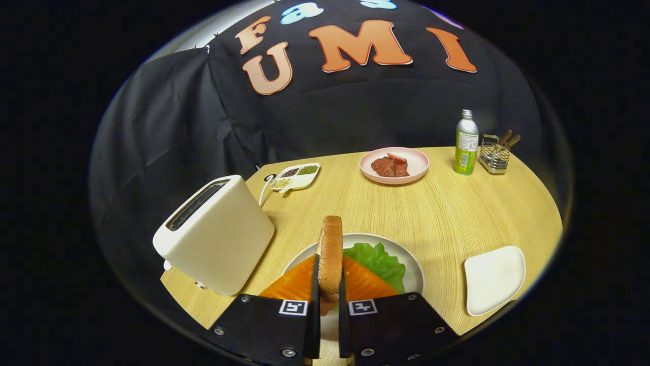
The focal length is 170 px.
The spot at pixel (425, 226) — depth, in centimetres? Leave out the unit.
26.4
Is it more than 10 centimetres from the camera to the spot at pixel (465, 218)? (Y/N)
Y
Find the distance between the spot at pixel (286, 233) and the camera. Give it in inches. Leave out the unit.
13.4
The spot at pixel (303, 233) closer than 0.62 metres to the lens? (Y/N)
Y
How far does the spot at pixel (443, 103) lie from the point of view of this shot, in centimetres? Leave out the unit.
46.3
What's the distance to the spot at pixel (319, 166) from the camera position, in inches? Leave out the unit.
22.9
